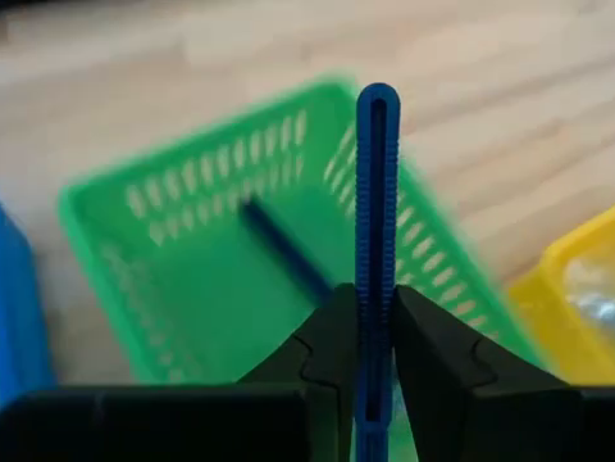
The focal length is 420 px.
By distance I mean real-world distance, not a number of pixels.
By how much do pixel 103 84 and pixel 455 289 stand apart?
0.639 feet

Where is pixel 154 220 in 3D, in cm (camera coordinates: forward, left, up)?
(16.9, 6.0, 0.4)

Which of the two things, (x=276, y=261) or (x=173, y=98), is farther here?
(x=173, y=98)

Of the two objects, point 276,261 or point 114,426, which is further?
point 276,261

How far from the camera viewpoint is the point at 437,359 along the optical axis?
6.7 centimetres

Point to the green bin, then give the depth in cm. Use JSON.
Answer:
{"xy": [226, 263], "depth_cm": 19.0}

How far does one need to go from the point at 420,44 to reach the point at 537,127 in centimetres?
8.7

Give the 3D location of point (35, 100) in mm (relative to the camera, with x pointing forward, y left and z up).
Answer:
(207, 130, 62)

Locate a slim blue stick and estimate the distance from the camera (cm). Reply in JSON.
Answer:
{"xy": [377, 193], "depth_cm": 9.8}

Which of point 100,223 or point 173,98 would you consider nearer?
point 100,223

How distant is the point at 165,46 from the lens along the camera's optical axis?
0.226 meters

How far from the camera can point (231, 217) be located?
0.642ft

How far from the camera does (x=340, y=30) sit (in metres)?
0.245

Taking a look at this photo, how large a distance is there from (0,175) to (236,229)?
4.21 inches

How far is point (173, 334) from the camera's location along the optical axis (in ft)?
0.536

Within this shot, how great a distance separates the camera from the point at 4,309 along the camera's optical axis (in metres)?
0.125

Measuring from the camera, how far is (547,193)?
226mm

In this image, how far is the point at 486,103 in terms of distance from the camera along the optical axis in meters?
0.241

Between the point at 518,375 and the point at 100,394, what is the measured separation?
5.4cm
